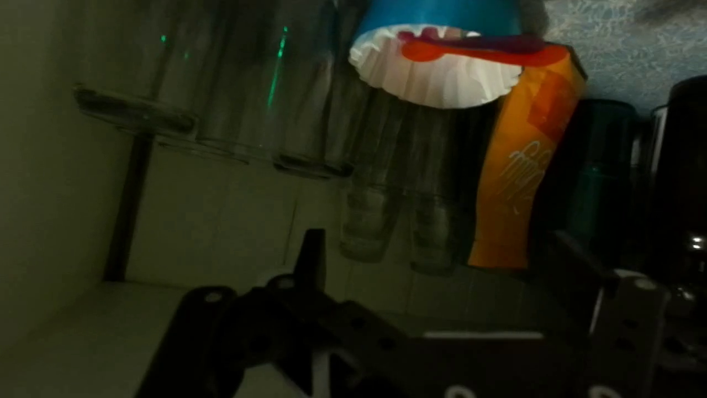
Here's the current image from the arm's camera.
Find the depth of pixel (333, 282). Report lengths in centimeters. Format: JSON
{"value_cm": 48.9}
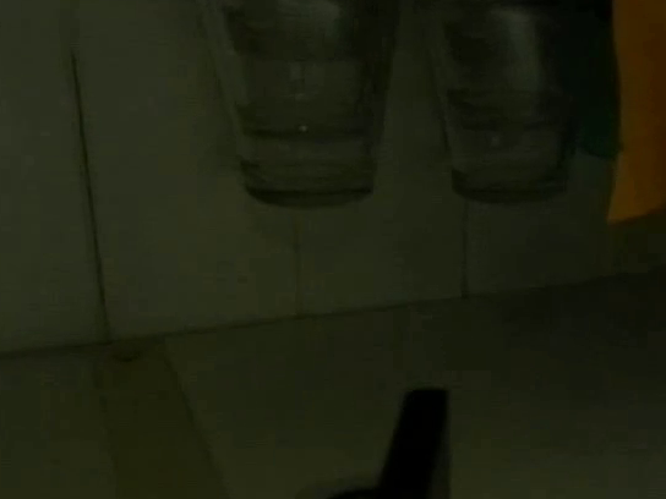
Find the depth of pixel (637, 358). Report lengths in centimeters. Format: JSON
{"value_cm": 37.8}
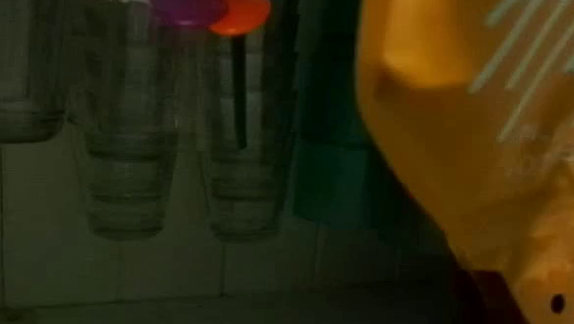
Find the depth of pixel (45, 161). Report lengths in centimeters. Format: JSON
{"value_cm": 52.8}
